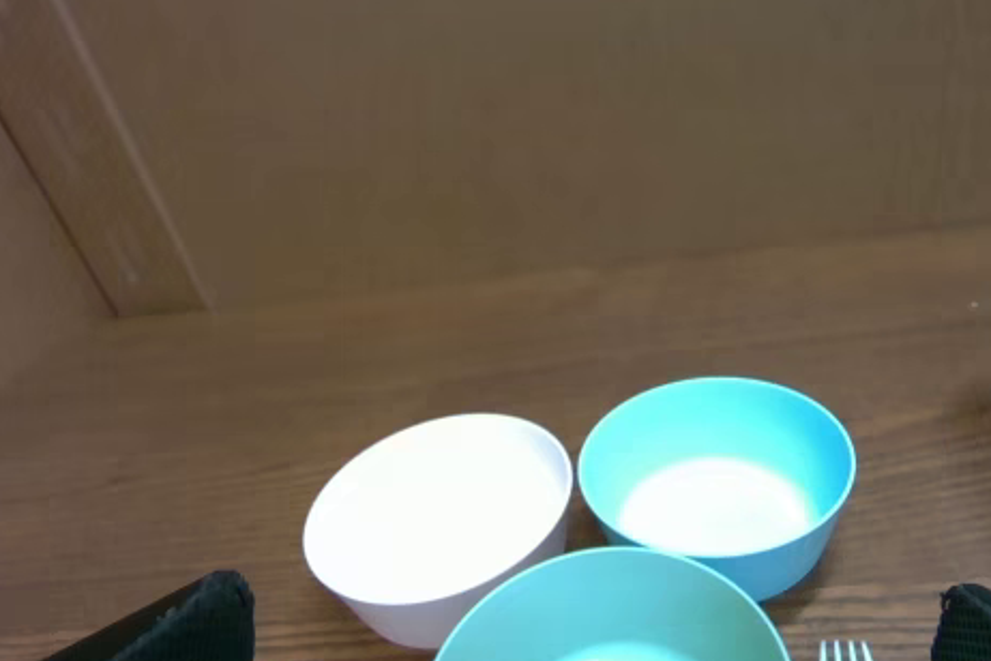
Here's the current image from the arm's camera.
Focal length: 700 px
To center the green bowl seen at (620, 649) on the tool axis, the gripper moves 9 mm right and 149 mm down.
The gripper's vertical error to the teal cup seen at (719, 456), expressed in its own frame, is 136 mm down.
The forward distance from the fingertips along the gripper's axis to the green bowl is 124 mm.
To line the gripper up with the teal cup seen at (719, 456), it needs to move 63 mm right.
